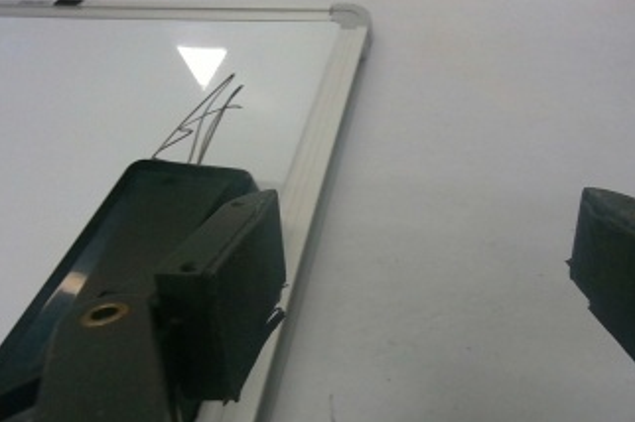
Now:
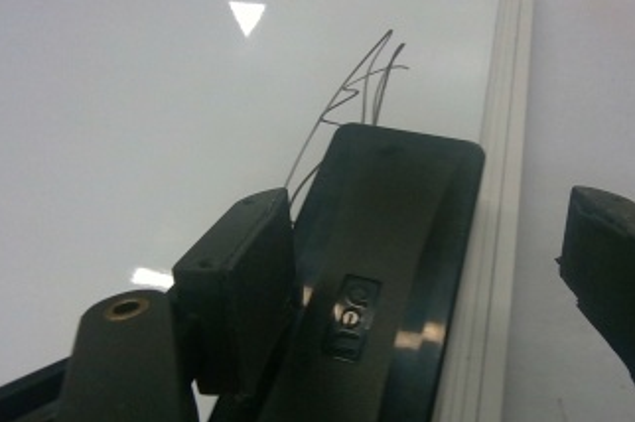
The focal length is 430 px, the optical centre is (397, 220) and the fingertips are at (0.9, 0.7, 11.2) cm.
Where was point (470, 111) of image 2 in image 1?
[287, 143]
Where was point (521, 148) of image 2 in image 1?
[323, 172]
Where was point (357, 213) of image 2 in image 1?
[126, 238]
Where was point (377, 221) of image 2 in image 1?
[142, 244]
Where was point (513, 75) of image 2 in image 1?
[329, 109]
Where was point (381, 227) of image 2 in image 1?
[144, 249]
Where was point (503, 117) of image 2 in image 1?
[314, 147]
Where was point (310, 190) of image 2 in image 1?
[90, 221]
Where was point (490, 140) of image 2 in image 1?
[298, 167]
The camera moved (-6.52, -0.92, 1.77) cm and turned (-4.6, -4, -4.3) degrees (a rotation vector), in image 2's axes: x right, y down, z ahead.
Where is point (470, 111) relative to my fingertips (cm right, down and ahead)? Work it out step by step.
Match in image 1: (287, 143)
Lens distortion: small
Corrected for the turn = (287, 143) rotated by (4.6, 4, 4.3) degrees = (324, 101)
Parallax in x = 324 − 470 = -146 px
Pixels from centre = 324 − 397 = -73 px
Depth = (focal length × move right − pixels from centre × move ahead) ÷ parallax = (430 × (-6.52) − (-73) × 1.77) ÷ (-146) = (-2803.6 − (-129.21)) ÷ (-146) = -2674.39 ÷ (-146) = 18.3 cm
Right of the camera = (x − centre x) × depth ÷ focal length = (470 − 397) × 18.3 ÷ 430 = 3.1 cm
Down from the camera = (y − centre y) × depth ÷ focal length = (111 − 220) × 18.3 ÷ 430 = -4.6 cm
Offset = (right, down, depth) − fingertips = (3.1, -4.6, 18.3) − (0.9, 0.7, 11.2) = (2.2, -5.3, 7.1) cm
If I closed now, would that point be between the fingertips? no
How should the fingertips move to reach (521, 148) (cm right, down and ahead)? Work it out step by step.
Match in image 1: (323, 172)
Lens distortion: small
Corrected for the turn = (323, 172) rotated by (4.6, 4, 4.3) degrees = (358, 133)
Parallax in x = 358 − 521 = -163 px
Pixels from centre = 358 − 397 = -39 px
Depth = (focal length × move right − pixels from centre × move ahead) ÷ parallax = (430 × (-6.52) − (-39) × 1.77) ÷ (-163) = (-2803.6 − (-69.03)) ÷ (-163) = -2734.57 ÷ (-163) = 16.8 cm
Right of the camera = (x − centre x) × depth ÷ focal length = (521 − 397) × 16.8 ÷ 430 = 4.8 cm
Down from the camera = (y − centre y) × depth ÷ focal length = (148 − 220) × 16.8 ÷ 430 = -2.8 cm
Offset = (right, down, depth) − fingertips = (4.8, -2.8, 16.8) − (0.9, 0.7, 11.2) = (3.9, -3.5, 5.6) cm
If I closed now, would that point be between the fingertips? no
